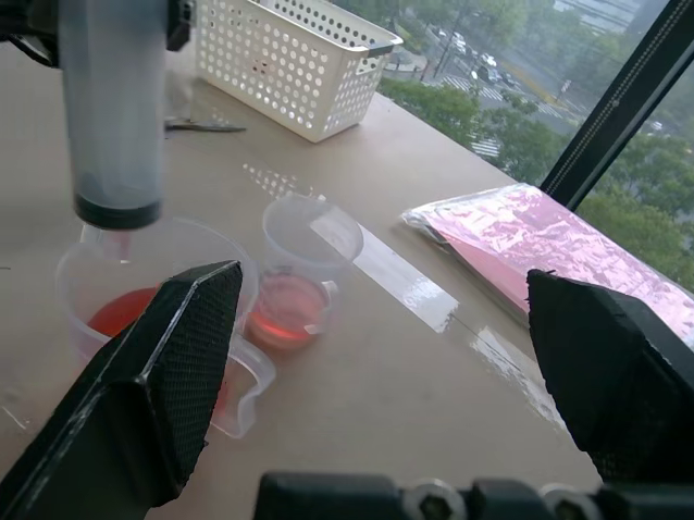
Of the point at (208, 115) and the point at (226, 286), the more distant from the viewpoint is the point at (208, 115).
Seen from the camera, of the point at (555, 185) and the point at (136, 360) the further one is the point at (555, 185).
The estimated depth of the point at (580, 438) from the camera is 7.7 cm.
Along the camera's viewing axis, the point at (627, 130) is 84.5 cm out.
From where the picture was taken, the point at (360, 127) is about 65.2 cm away.
